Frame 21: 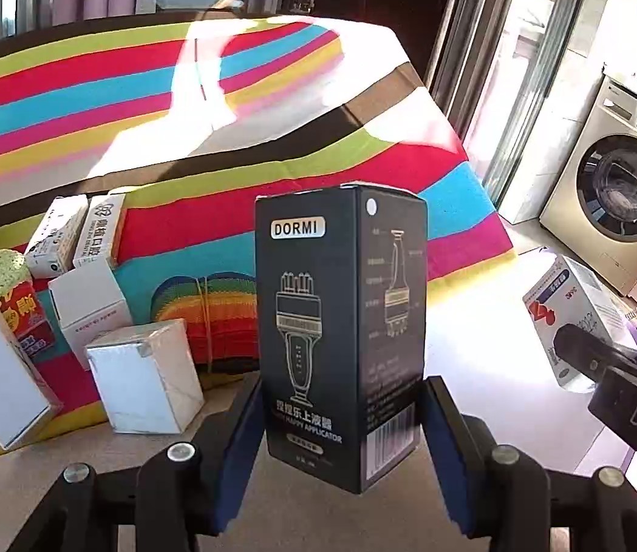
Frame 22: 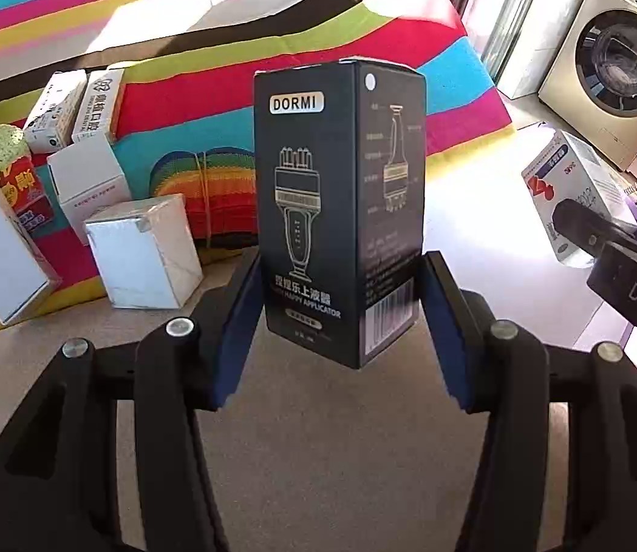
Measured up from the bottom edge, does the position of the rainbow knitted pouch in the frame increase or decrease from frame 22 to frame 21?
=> decrease
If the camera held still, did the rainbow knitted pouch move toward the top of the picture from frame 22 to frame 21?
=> no
